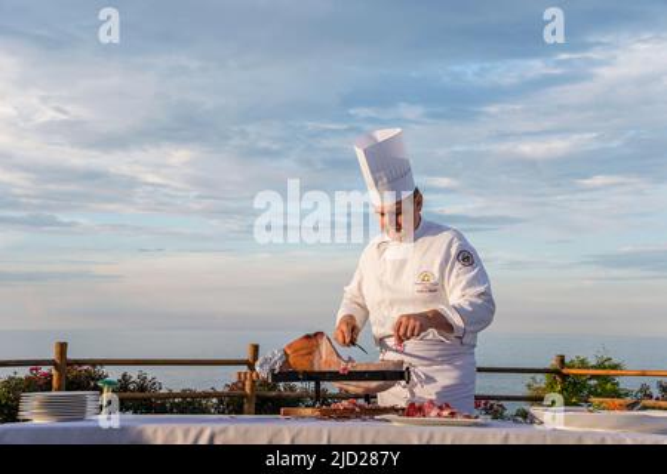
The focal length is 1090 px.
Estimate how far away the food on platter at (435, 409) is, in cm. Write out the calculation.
Edges: (403, 414), (475, 416)
True size: about 24.5 cm
Size in pixels = sqrt((475 - 403)^2 + (416 - 414)^2) = 72 px
Depth = focal length * true size / size in pixels = 1090 * 24.5 / 72 = 370.9 cm
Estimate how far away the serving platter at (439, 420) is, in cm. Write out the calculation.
Edges: (374, 419), (489, 423)
True size: about 37.3 cm
Size in pixels = sqrt((489 - 374)^2 + (423 - 419)^2) = 115 px
Depth = focal length * true size / size in pixels = 1090 * 37.3 / 115 = 353.5 cm
